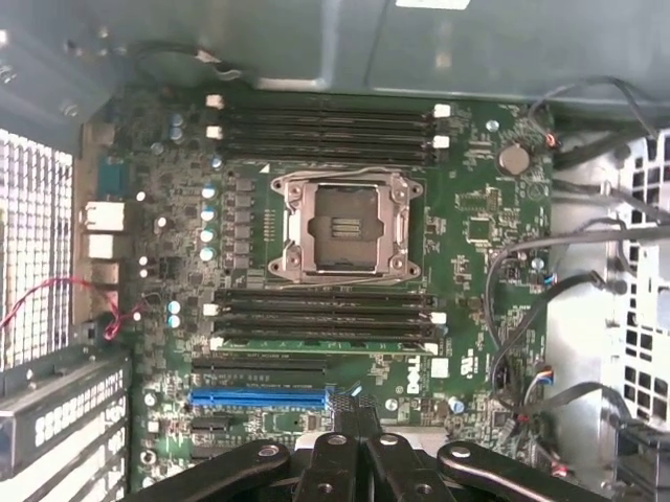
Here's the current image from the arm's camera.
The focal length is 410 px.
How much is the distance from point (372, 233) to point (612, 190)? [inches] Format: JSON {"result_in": 7.4}
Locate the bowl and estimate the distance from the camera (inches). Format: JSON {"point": null, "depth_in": null}
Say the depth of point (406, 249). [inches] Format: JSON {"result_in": 11.1}
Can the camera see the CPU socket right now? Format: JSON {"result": true}
